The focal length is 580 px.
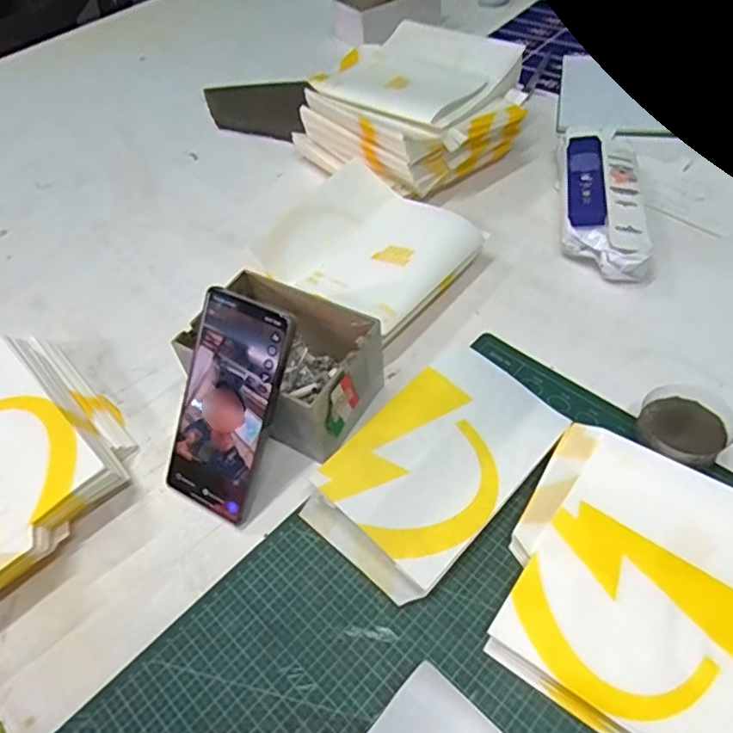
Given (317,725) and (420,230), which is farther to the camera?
(420,230)

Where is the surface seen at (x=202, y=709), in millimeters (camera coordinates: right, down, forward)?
(-102, 213, 362)

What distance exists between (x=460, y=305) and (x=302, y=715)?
373 millimetres

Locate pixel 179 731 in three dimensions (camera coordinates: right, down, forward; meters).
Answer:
(-0.114, 0.223, 0.355)

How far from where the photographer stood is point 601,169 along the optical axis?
628mm

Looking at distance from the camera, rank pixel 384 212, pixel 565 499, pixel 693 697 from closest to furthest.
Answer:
pixel 693 697 < pixel 565 499 < pixel 384 212

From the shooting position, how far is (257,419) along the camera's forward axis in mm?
417

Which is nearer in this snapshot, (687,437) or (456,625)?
(456,625)

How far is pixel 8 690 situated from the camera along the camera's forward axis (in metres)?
0.383

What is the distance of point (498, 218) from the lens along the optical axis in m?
0.655

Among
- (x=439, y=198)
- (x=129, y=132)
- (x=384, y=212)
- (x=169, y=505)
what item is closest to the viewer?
(x=169, y=505)

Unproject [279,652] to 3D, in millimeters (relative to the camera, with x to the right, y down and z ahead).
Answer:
(-57, 186, 379)

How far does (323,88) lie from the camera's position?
69.2 cm

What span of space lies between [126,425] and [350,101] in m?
0.445

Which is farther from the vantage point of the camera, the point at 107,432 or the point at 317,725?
the point at 107,432

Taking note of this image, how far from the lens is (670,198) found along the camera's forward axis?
2.150 ft

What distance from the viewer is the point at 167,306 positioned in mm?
591

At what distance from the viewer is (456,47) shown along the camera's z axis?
717mm

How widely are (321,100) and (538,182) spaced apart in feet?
0.911

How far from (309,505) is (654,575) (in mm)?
240

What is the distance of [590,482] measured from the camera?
1.360 ft

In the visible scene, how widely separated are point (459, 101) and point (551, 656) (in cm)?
56.1

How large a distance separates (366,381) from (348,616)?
18.0 centimetres
